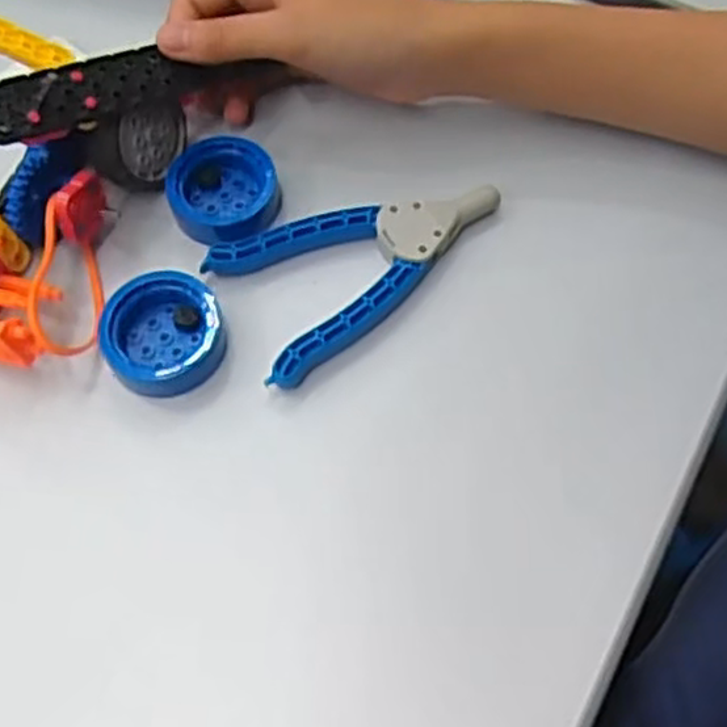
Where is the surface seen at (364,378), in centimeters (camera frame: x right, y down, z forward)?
(0.0, 0.4, 37.4)

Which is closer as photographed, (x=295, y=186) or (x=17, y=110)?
(x=17, y=110)

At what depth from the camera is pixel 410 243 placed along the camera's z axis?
1.261 ft

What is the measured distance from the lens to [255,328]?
1.265ft

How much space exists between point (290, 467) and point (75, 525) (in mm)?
86

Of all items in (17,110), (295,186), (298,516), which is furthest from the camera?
(295,186)

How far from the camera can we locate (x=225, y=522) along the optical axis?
1.220 feet

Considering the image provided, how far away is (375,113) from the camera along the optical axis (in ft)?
1.406

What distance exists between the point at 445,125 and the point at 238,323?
0.143 metres

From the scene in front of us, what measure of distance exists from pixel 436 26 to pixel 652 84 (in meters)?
0.102

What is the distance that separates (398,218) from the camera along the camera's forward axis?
389 millimetres

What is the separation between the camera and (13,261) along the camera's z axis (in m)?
0.389

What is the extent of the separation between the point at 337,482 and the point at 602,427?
109 millimetres

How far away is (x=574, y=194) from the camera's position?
1.359ft

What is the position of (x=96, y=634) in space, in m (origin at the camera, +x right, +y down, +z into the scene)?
(-0.102, 0.100, 0.363)

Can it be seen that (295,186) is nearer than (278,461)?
No

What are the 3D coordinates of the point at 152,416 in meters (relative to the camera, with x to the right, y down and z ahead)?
(-0.084, 0.019, 0.369)

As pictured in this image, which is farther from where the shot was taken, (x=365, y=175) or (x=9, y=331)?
(x=365, y=175)

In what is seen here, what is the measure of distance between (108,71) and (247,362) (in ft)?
0.444

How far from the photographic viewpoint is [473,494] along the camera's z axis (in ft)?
1.231

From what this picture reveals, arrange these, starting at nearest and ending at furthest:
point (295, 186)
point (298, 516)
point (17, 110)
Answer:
point (17, 110), point (298, 516), point (295, 186)

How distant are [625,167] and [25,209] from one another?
272 millimetres

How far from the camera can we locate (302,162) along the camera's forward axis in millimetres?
423
